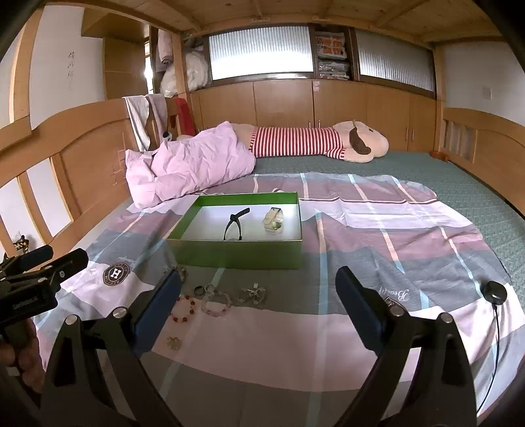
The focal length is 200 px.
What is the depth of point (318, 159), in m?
1.020
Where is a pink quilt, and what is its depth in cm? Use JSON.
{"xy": [205, 160], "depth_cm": 77.0}
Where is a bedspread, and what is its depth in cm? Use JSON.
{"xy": [287, 361], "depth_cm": 23.0}
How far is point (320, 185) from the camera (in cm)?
71.5
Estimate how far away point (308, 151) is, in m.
1.068
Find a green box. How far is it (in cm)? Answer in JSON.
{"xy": [266, 252], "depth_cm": 37.2}
